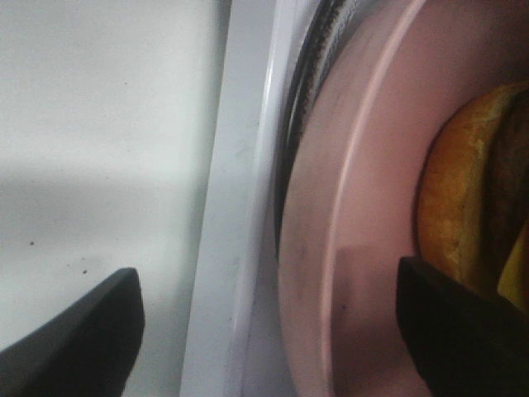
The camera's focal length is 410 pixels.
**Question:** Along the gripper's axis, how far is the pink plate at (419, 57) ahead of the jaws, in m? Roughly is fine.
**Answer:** roughly 0.06 m

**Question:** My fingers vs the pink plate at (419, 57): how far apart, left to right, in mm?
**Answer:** right 60 mm

